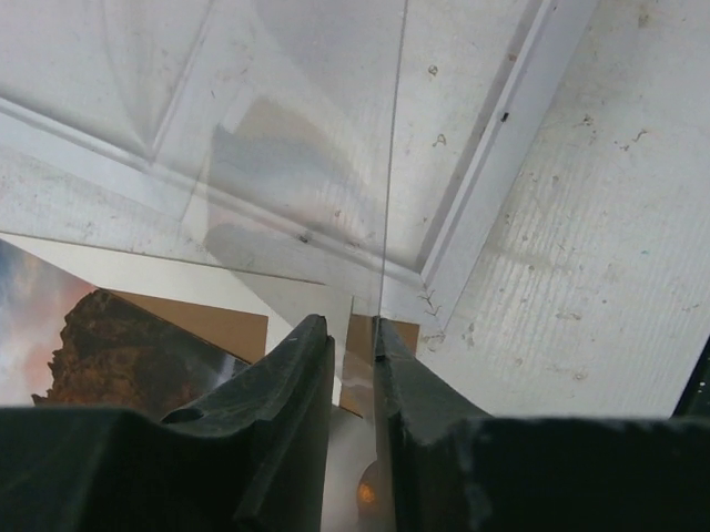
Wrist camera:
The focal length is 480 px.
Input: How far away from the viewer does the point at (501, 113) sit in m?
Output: Depth: 0.239 m.
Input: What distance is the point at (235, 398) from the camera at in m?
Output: About 0.083 m from the camera.
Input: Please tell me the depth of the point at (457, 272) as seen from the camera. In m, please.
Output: Estimated at 0.252 m.
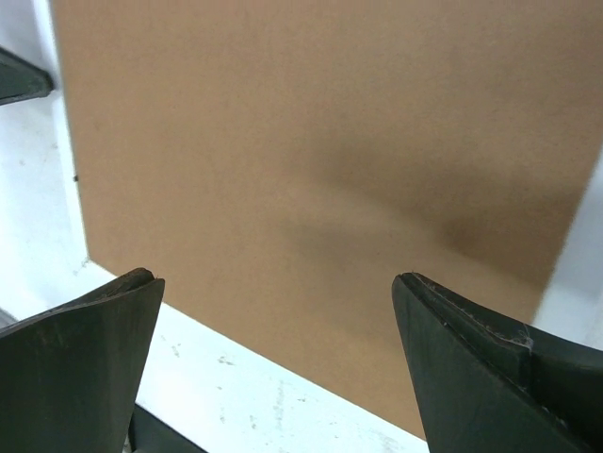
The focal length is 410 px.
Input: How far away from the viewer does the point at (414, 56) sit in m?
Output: Depth: 0.153 m.
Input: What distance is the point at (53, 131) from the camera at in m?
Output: About 0.338 m from the camera.
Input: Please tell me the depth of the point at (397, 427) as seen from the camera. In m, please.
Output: Estimated at 0.221 m.
